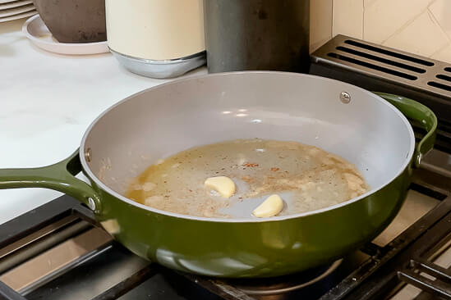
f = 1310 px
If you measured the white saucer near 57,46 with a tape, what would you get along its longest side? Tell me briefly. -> around 0.4 feet
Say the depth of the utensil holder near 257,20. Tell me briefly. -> I'd estimate 5.4 feet.
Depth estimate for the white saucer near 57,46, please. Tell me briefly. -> Approximately 6.0 feet.
